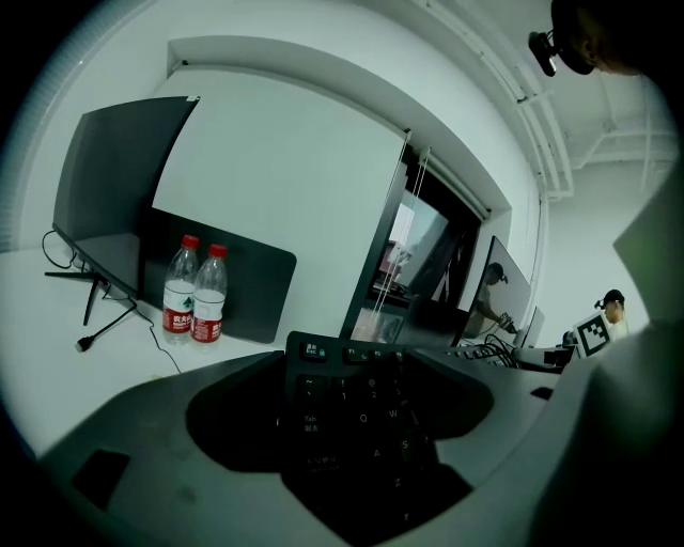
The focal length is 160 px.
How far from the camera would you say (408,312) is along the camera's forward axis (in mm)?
457

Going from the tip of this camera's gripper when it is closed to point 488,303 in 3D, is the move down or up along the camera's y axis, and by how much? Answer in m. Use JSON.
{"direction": "down", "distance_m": 0.031}

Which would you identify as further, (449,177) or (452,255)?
(452,255)

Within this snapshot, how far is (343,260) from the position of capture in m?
0.60

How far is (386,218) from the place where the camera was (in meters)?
0.71

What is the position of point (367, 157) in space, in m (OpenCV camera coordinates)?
(0.092, -0.460, 0.559)

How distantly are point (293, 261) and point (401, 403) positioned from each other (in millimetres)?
323

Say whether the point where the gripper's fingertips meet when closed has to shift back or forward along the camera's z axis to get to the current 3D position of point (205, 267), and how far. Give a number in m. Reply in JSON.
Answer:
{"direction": "forward", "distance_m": 0.129}

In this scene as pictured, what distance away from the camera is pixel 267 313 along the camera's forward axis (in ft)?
1.14

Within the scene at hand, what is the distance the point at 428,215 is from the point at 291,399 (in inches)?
43.84

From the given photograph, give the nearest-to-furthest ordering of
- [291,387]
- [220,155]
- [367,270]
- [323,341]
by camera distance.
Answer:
[291,387], [323,341], [220,155], [367,270]

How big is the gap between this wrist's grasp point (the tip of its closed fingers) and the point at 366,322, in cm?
73.1

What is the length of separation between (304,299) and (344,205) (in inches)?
14.83

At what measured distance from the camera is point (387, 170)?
23.48 inches

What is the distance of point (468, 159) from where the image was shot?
0.60 m

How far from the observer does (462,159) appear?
62.1 centimetres

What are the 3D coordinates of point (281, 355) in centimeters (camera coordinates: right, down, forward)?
(-3.9, 5.2, 9.1)

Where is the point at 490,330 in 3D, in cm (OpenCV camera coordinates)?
(45.7, 18.2, 38.8)

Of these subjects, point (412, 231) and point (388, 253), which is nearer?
point (388, 253)

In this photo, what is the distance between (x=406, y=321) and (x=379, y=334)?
447 millimetres

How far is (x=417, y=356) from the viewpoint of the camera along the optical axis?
0.289ft

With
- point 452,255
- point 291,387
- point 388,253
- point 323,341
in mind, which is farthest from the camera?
point 452,255

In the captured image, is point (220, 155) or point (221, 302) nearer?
point (221, 302)

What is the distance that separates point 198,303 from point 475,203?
1.38 m

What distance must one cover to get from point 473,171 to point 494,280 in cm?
72.8

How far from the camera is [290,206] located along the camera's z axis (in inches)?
20.00

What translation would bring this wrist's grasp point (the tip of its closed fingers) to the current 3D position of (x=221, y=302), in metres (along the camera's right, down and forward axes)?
(-0.244, 0.004, 0.155)
